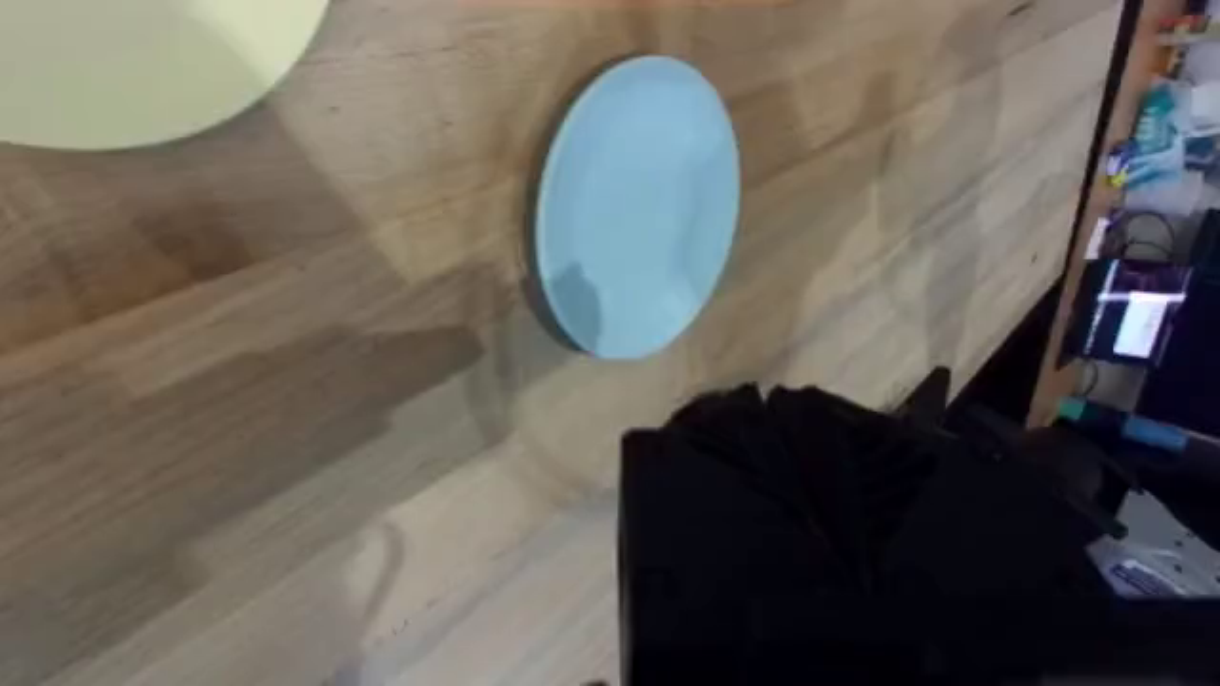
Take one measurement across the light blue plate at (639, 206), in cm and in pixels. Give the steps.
True size ≈ 11.2 cm
Edge pixels: (629, 357), (637, 58)
Size in pixels = √((637 − 629)² + (357 − 58)²) = 299 px
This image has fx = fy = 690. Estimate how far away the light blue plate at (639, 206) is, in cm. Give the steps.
Distance = focal length × true size / size in pixels = 690 × 11.2 / 299 = 25.8 cm
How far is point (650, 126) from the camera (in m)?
0.26
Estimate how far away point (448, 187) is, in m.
0.21
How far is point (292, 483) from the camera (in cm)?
20.0
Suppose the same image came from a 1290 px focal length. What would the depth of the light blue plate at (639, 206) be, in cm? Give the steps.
Distance = focal length × true size / size in pixels = 1290 × 11.2 / 299 = 48.3 cm
